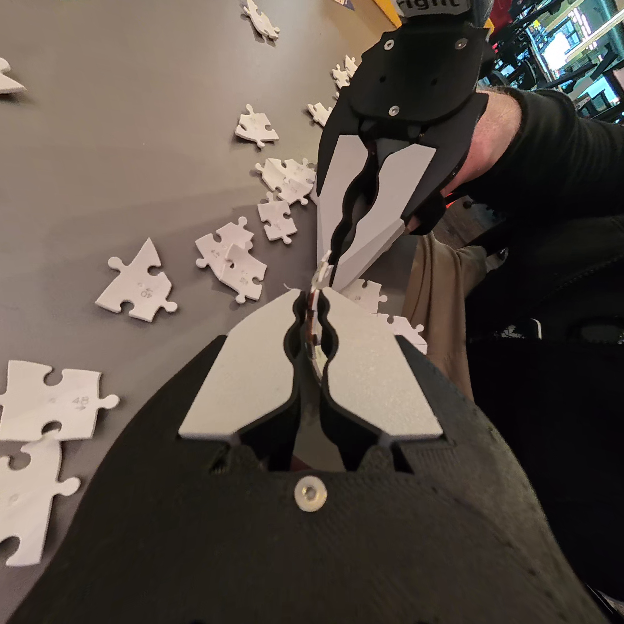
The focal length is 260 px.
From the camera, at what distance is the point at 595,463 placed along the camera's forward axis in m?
0.201

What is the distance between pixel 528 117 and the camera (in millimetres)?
213

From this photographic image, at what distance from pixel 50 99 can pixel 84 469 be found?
17.7cm

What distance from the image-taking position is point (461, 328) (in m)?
0.311

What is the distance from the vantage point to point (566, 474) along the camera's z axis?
213 millimetres

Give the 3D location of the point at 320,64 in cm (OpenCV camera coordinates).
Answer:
(1.0, -27.8, 29.4)

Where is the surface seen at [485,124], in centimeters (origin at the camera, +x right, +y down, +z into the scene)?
(12.3, -13.2, 18.5)

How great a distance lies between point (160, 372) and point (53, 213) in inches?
3.44

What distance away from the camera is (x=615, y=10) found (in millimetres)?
3357

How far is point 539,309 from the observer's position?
0.254 meters

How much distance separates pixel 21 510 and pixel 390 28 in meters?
0.718

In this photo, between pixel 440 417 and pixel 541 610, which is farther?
pixel 440 417

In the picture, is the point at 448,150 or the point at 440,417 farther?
the point at 448,150

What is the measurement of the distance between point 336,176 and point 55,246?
15.1 cm

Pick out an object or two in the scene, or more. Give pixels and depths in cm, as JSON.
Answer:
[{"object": "table", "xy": [135, 135], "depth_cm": 15.1}]

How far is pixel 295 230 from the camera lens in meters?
0.197

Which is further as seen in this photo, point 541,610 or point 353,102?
point 353,102

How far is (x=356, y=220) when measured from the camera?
0.193m
